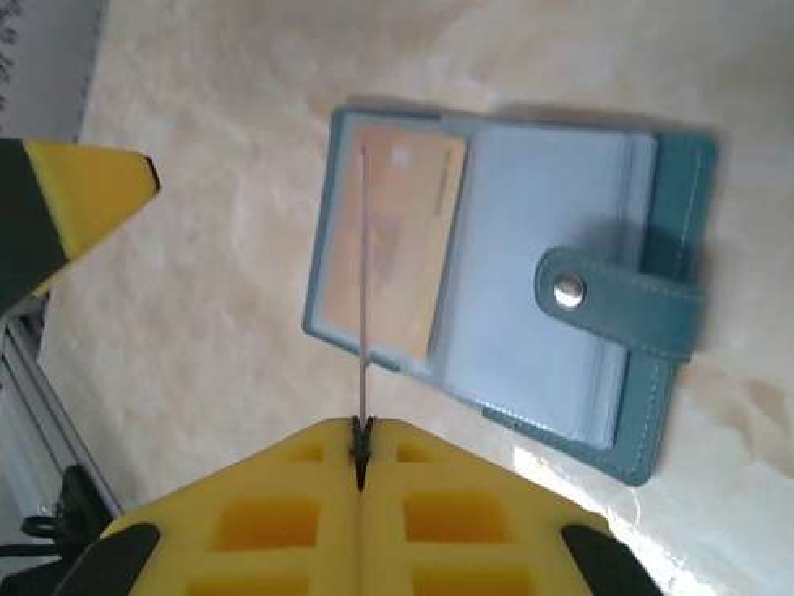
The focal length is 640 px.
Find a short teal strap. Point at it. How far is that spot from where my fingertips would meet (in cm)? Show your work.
Where the fingertips would meet: at (364, 455), depth ≈ 9.3 cm
Short teal strap: at (648, 313), depth ≈ 17.1 cm
Ahead = object depth - fingertip depth = 17.1 - 9.3 = 7.8 cm
Right of the fingertips ≈ 7.7 cm
Down from the fingertips ≈ -0.9 cm
Straight-line distance = √(ahead² + right² + down²) = √(7.8² + 7.7² + (-0.9)²) = 11.0 cm
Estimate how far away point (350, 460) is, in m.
0.08
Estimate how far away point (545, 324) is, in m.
0.20
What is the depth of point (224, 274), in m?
0.36
